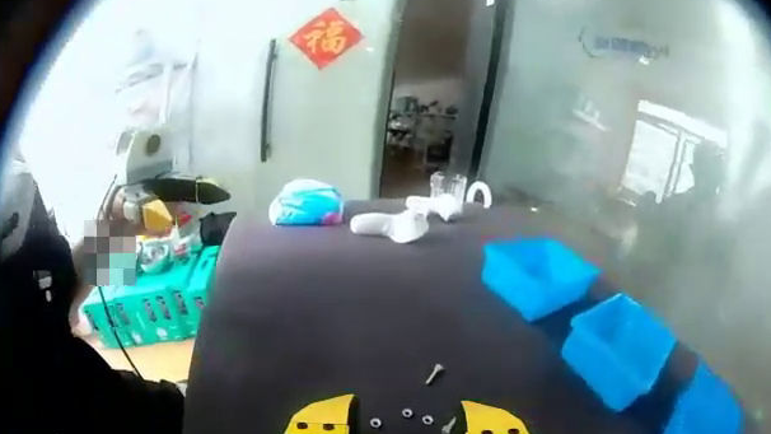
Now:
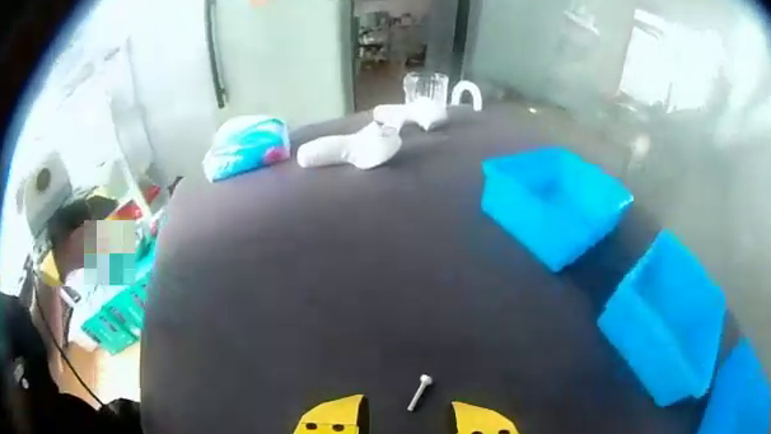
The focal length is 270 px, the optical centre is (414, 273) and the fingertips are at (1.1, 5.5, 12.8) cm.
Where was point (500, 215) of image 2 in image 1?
[494, 283]
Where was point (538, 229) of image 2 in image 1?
[521, 293]
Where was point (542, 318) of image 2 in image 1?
[519, 348]
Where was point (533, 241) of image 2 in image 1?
[516, 301]
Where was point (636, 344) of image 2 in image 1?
[591, 367]
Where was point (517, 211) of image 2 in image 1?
[507, 280]
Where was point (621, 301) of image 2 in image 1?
[575, 333]
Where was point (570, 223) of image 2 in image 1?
[546, 290]
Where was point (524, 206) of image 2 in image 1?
[513, 277]
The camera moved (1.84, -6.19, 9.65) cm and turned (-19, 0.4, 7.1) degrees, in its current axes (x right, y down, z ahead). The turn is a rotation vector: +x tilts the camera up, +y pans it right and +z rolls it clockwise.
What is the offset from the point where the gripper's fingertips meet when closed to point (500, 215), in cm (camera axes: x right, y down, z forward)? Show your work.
Match in image 1: (494, 283)
Lens distortion: too large to triangulate
Estimated depth ≈ 25.3 cm
Right of the camera ≈ 8.5 cm
Down from the camera ≈ -5.8 cm
From the fingertips = (right, down, depth) − fingertips = (8.5, -5.8, 25.3) − (1.1, 5.5, 12.8) = (7.4, -11.3, 12.5) cm
Between the fingers? no
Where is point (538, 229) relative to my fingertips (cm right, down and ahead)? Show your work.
Match in image 1: (521, 293)
Lens distortion: too large to triangulate
Estimated depth ≈ 21.8 cm
Right of the camera ≈ 11.0 cm
Down from the camera ≈ -3.9 cm
From the fingertips = (right, down, depth) − fingertips = (11.0, -3.9, 21.8) − (1.1, 5.5, 12.8) = (9.9, -9.4, 9.0) cm
Between the fingers? no
